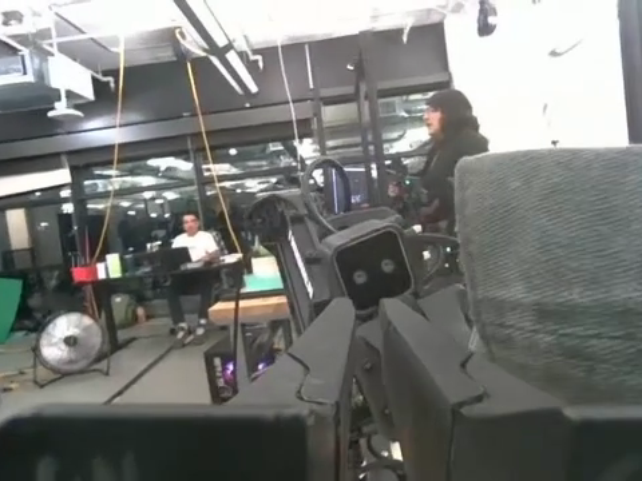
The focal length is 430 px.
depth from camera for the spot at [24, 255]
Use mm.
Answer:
4509 mm or so.
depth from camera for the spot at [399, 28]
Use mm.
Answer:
4388 mm or so.
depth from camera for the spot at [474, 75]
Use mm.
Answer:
4142 mm or so.
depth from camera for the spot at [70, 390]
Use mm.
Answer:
3390 mm or so.
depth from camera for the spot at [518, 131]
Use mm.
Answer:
3920 mm or so.
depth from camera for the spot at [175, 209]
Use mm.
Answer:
4506 mm or so.
